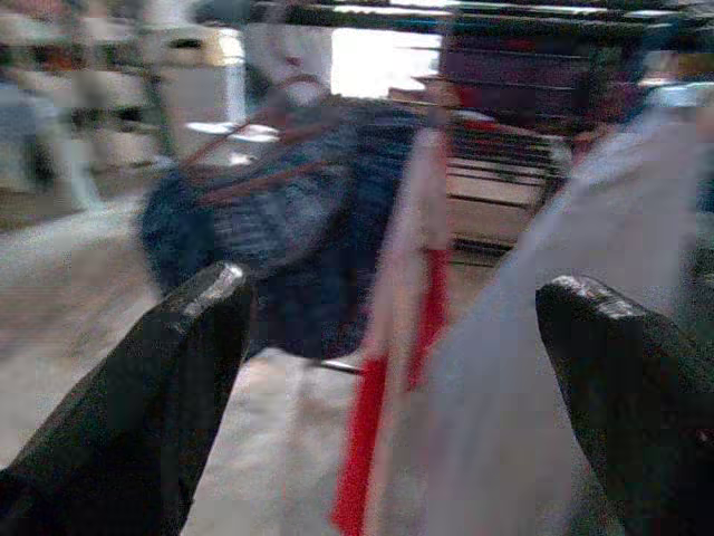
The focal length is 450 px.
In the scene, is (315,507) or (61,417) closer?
(61,417)

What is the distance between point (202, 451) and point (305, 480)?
0.90m

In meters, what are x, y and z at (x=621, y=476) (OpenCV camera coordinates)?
(0.043, 0.035, 0.073)

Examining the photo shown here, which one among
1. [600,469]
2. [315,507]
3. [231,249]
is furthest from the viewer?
[315,507]

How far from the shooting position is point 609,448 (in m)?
0.08

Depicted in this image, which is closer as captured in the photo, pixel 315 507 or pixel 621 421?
pixel 621 421

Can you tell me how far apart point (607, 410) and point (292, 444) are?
960 mm

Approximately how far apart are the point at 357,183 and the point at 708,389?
0.43 metres

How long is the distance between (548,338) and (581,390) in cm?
1.7

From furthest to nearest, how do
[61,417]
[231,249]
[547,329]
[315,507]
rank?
[315,507] > [231,249] > [547,329] > [61,417]

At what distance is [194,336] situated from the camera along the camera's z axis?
0.232 ft

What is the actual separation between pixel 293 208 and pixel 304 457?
2.087ft

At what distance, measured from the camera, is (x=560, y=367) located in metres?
0.10

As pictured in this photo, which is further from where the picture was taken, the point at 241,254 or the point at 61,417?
the point at 241,254

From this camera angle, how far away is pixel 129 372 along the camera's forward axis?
2.44 inches

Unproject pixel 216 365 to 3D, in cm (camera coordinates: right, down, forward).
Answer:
(-2.5, 1.8, 8.1)

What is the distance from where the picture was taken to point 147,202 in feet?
1.48

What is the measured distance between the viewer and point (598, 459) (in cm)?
8.1

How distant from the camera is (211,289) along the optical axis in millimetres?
83

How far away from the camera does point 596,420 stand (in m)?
0.08

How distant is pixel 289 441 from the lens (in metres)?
0.96

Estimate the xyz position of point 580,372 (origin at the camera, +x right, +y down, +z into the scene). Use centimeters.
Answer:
(4.3, 2.1, 8.5)

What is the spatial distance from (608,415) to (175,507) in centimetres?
7.2
